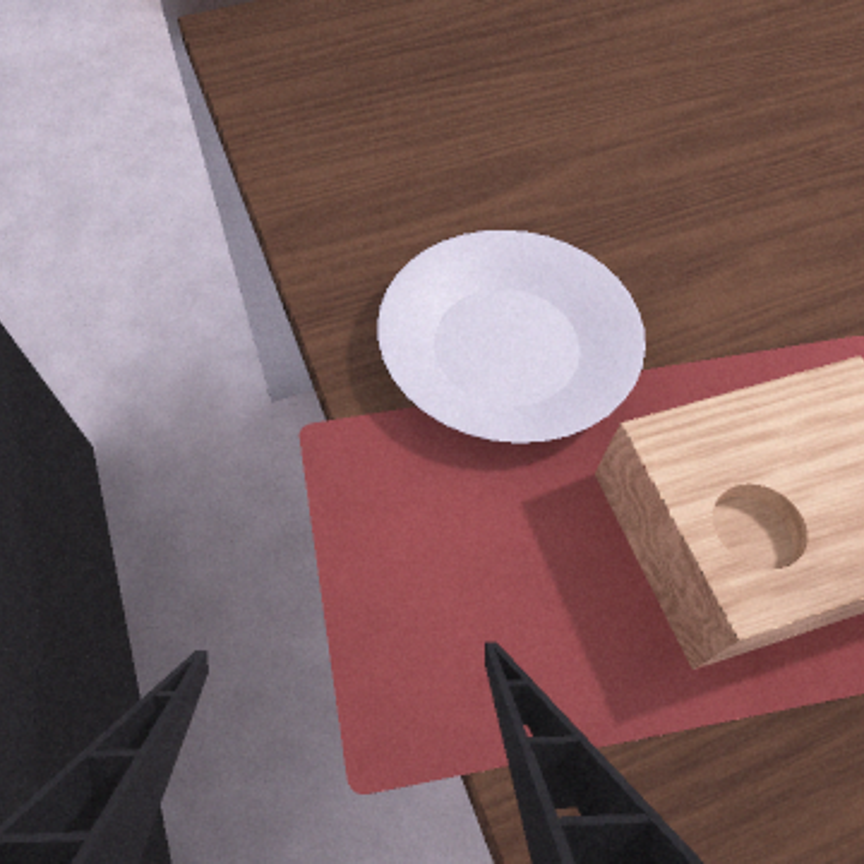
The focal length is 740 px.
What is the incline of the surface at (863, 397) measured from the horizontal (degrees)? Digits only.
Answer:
0
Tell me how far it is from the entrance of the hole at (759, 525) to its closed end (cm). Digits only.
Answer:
1.5
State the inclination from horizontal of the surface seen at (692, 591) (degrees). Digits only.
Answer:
90
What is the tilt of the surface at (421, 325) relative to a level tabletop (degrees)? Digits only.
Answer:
27
